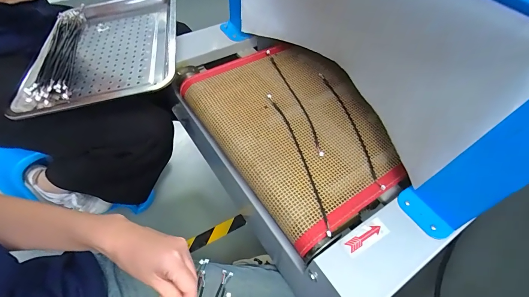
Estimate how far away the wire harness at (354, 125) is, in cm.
52.9
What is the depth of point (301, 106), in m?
0.560
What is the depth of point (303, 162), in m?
0.473
